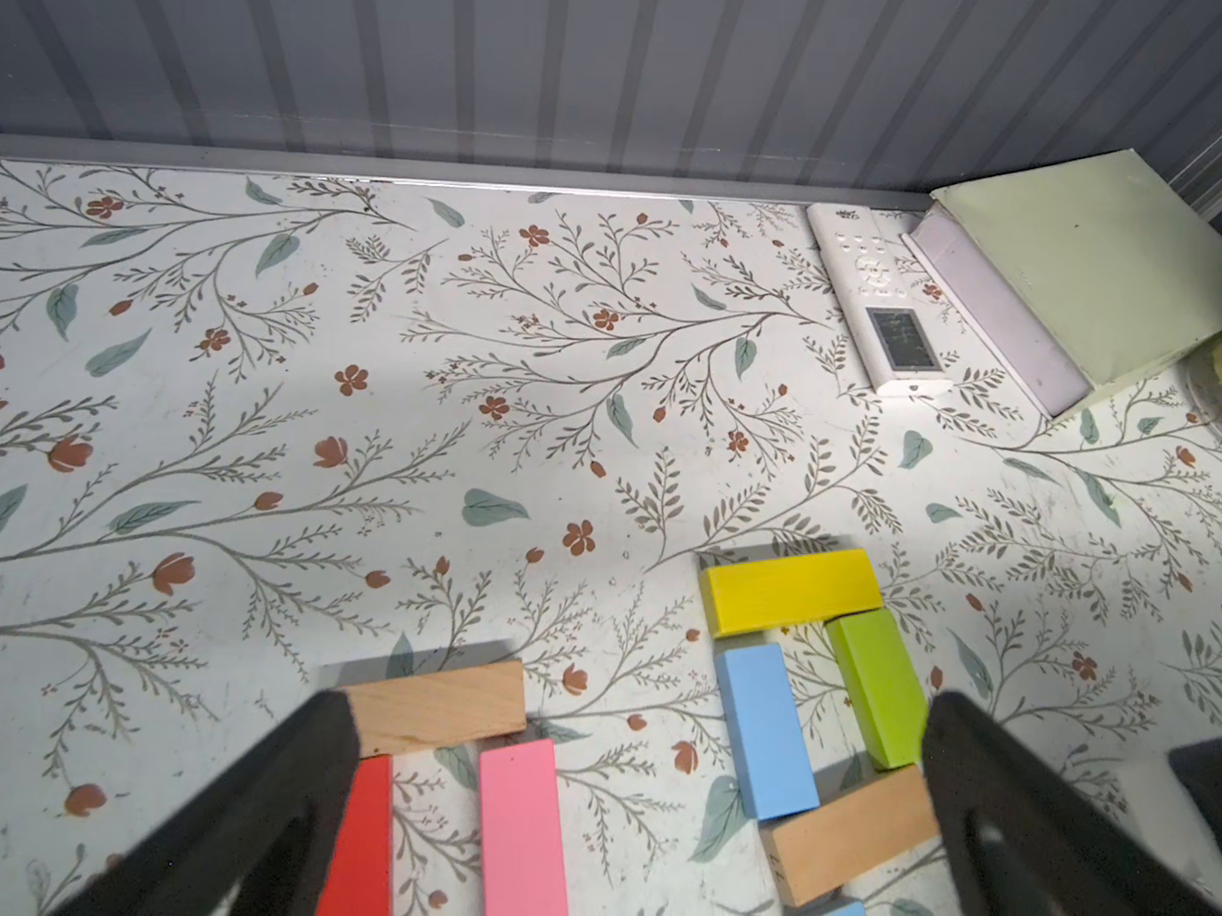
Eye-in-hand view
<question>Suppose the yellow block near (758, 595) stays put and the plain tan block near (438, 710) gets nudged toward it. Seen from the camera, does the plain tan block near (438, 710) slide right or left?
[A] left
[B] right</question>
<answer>B</answer>
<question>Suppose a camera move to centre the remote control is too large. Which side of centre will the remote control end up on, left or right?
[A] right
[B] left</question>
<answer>B</answer>
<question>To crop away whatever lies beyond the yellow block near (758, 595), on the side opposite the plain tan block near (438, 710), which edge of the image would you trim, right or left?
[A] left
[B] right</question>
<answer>B</answer>
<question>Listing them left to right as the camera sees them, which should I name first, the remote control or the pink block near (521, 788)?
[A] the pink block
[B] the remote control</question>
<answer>A</answer>
